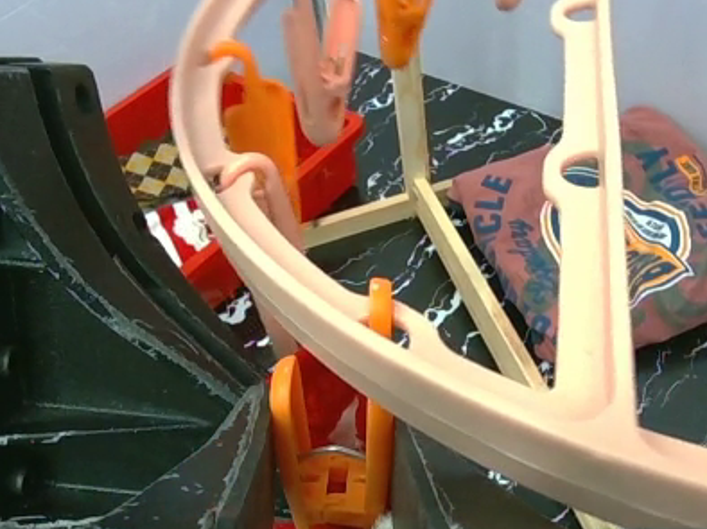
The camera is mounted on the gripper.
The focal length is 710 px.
Is the gap between the fingertips and the orange clip located at x=329, y=461 smaller than 3.4 centimetres? Format: JSON
Answer:
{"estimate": true}
